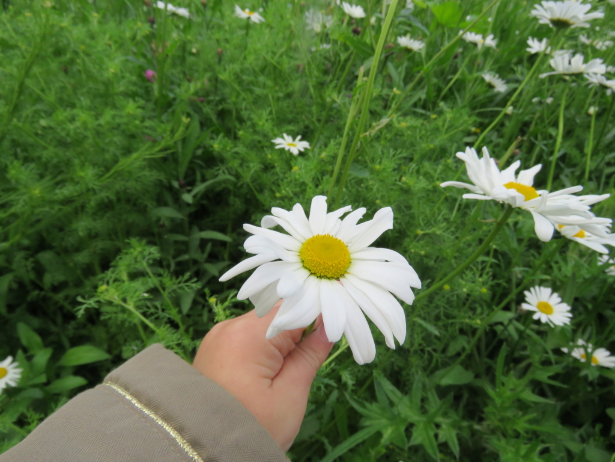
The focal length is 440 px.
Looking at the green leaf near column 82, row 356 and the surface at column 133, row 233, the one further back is the surface at column 133, row 233.
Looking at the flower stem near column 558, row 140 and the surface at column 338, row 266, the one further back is the flower stem near column 558, row 140.
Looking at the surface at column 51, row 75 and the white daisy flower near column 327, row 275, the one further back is the surface at column 51, row 75.
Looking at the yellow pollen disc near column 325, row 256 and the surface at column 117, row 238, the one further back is the surface at column 117, row 238.
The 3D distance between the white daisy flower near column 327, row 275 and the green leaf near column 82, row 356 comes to 8.8 in.
